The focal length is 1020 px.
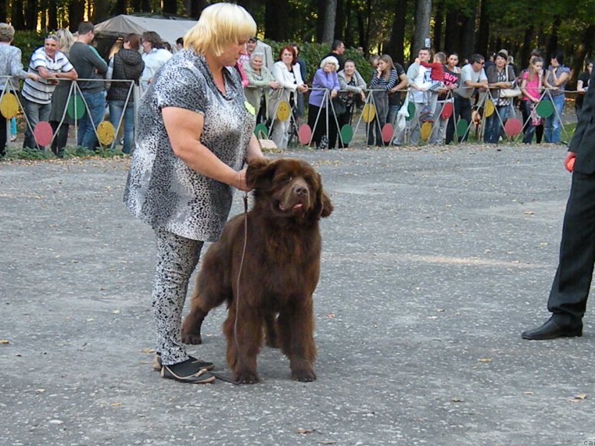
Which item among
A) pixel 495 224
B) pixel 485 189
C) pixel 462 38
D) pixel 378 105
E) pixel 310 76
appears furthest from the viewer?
pixel 462 38

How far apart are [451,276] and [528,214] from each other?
3855mm

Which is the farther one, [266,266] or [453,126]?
[453,126]

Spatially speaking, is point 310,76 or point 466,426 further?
point 310,76

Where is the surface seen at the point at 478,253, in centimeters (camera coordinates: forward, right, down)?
(918, 163, 28)

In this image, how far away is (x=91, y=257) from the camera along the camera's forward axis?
8516 millimetres

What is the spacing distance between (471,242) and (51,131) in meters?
7.90

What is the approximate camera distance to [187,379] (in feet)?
16.8

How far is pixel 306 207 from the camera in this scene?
476 cm

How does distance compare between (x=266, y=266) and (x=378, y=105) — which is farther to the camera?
(x=378, y=105)

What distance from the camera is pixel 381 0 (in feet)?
181

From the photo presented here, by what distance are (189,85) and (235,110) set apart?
1.12 feet

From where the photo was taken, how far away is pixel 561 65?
79.4ft

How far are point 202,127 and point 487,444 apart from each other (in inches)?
77.5

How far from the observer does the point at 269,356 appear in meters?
5.73

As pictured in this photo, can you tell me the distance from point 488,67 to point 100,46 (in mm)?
10975

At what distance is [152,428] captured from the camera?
4.47 meters

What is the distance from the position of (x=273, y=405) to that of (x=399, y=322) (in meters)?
1.97

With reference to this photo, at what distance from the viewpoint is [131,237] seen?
953 cm

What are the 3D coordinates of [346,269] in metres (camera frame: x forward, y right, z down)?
(8.27, 0.40, 0.38)

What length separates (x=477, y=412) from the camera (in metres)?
4.81

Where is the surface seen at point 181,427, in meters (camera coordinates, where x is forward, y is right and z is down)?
(4.49, -0.51, 0.90)

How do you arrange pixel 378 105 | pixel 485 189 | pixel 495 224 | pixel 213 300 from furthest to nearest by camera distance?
pixel 378 105, pixel 485 189, pixel 495 224, pixel 213 300
